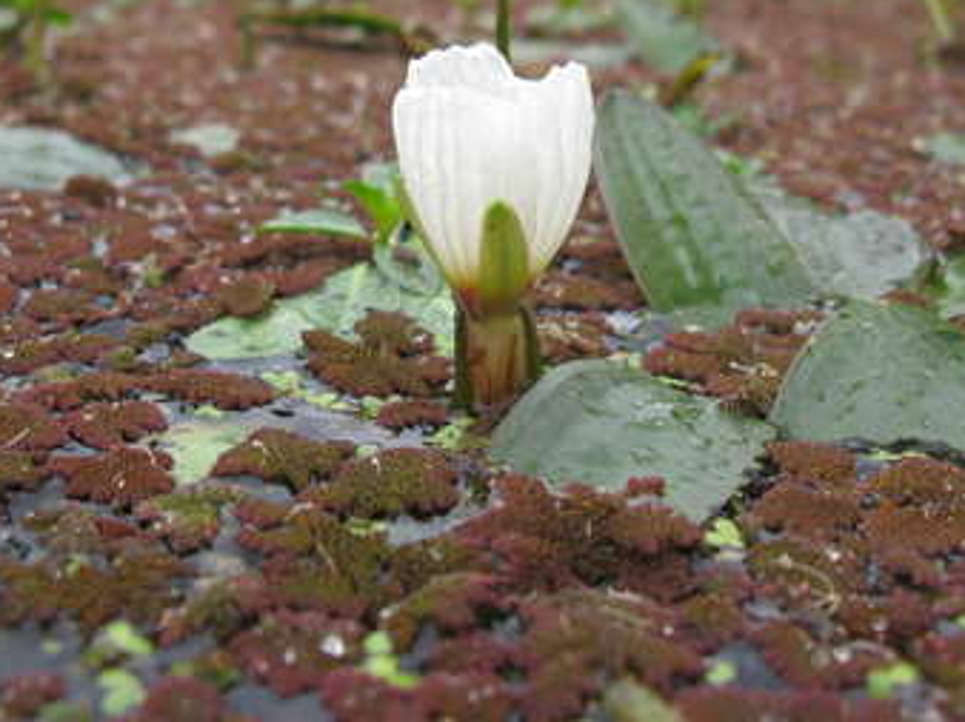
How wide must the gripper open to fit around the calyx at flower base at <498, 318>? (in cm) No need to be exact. Approx. 1cm.
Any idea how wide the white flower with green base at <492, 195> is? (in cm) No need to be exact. Approx. 2cm.
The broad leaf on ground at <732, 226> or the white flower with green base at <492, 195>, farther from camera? The broad leaf on ground.
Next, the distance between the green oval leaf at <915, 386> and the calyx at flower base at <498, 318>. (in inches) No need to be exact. Approx. 2in.
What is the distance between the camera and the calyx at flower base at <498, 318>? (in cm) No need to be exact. Approx. 29cm.
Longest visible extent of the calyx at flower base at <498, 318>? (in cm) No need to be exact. Approx. 3cm.
